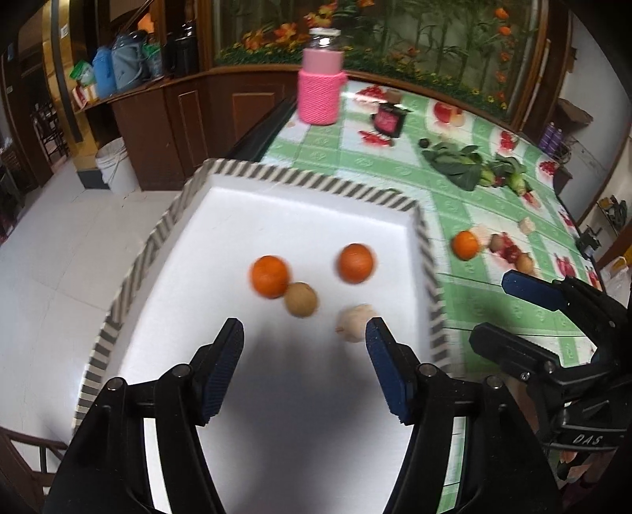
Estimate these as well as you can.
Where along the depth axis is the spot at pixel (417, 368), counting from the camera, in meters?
0.08 meters

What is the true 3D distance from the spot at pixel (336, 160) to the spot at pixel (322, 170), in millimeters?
38 millimeters

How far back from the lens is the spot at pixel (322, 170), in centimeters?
31 centimeters

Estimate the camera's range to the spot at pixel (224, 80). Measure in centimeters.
97 centimeters

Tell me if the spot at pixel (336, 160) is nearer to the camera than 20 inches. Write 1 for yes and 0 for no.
1

